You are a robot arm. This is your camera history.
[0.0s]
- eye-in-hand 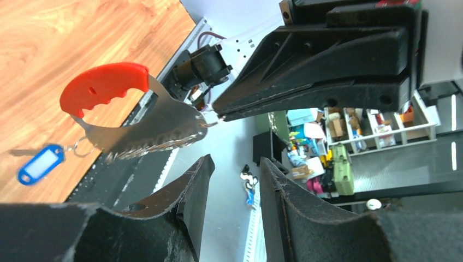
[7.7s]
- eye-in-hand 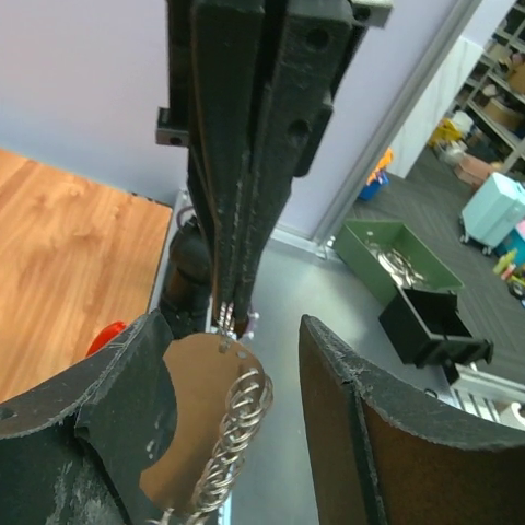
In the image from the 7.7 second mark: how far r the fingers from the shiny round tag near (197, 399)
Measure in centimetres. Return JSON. {"answer_cm": 6.2}
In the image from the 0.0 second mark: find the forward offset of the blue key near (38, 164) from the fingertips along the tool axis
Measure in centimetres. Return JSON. {"answer_cm": 7.8}
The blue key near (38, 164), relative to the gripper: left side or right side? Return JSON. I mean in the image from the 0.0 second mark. {"answer": "left"}
